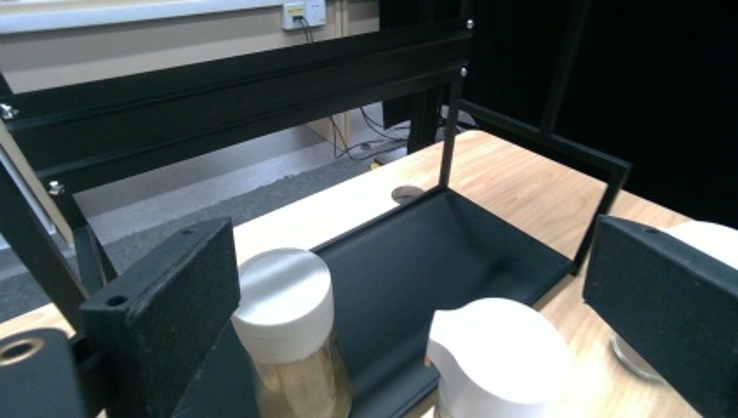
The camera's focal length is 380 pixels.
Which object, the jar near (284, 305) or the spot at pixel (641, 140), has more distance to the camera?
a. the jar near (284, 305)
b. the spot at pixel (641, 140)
b
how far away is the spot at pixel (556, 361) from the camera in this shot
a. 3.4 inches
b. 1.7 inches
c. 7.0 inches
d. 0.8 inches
c
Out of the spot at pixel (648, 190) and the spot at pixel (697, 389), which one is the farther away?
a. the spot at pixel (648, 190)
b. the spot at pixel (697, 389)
a
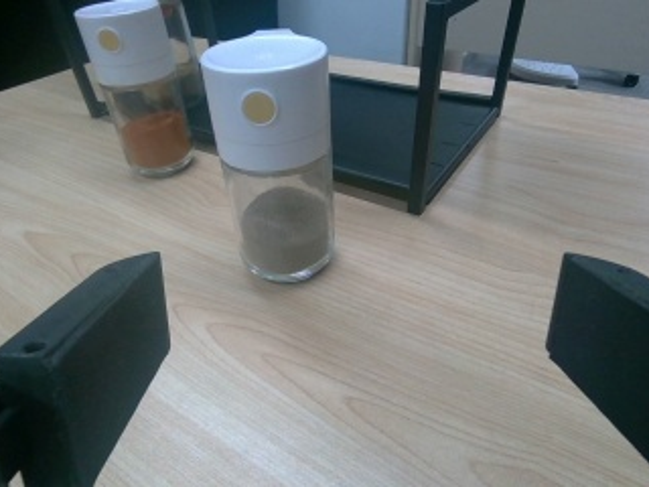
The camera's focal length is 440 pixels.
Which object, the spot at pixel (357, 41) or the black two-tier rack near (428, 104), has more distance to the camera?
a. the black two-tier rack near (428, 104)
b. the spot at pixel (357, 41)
b
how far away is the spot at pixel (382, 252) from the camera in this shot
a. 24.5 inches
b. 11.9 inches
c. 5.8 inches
b
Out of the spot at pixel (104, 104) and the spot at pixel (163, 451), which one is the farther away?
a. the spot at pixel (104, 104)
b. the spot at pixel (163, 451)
a
